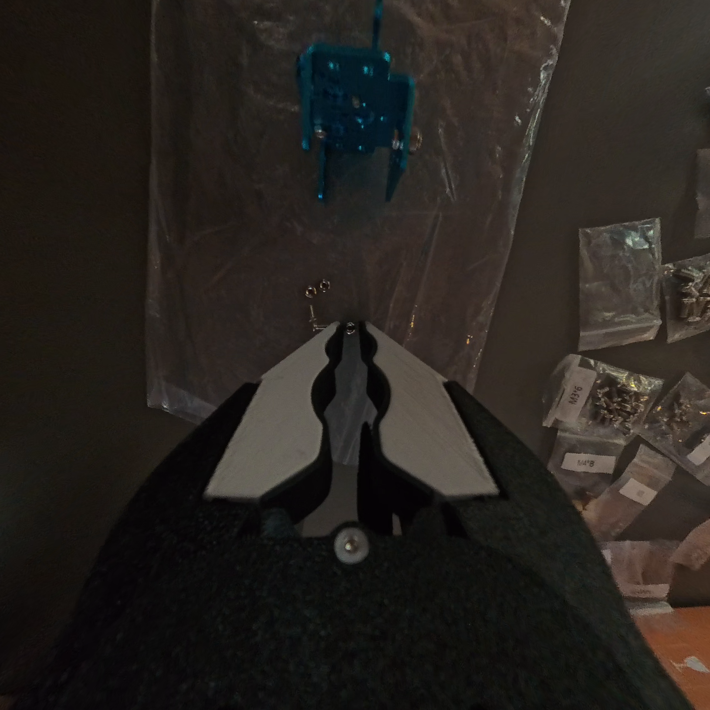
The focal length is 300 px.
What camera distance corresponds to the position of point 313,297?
15.2cm

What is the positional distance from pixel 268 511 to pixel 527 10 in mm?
213

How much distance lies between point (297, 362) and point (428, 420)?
1.92 inches

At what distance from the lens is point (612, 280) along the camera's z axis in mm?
149

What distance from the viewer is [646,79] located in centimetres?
13.3

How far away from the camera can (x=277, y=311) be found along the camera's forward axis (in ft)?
0.503

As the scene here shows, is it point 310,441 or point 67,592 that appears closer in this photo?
point 310,441

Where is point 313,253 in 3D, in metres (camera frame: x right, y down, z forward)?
(-0.021, -0.050, 0.148)

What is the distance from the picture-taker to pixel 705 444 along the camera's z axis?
0.165 metres

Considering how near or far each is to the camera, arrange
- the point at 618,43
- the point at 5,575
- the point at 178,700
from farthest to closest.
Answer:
1. the point at 5,575
2. the point at 618,43
3. the point at 178,700

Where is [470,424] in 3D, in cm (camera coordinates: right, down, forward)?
(3.1, 1.9, 8.0)

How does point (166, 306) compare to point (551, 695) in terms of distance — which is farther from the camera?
point (166, 306)

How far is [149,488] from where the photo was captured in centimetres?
6.4

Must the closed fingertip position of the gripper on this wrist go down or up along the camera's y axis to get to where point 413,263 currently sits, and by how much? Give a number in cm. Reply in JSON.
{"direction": "up", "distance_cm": 3.1}

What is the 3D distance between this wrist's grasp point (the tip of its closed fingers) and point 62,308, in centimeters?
14.9

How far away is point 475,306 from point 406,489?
11.3cm

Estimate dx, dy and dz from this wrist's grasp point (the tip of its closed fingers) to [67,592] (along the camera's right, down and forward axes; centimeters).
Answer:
(-17.9, 16.4, 3.4)

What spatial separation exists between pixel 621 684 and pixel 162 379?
186 mm

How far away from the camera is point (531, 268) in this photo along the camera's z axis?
0.488 feet

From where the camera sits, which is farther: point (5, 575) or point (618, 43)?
point (5, 575)

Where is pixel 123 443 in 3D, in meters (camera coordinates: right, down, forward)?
(-0.130, 0.049, 0.167)

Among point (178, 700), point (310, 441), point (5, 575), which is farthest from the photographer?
point (5, 575)

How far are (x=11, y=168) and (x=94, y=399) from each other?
0.382 feet

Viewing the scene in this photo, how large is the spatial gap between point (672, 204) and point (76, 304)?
0.298m

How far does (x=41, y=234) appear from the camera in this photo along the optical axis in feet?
0.478

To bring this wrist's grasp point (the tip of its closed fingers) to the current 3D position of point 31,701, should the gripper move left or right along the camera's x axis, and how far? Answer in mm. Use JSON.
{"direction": "left", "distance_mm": 42}

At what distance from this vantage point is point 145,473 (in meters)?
0.171
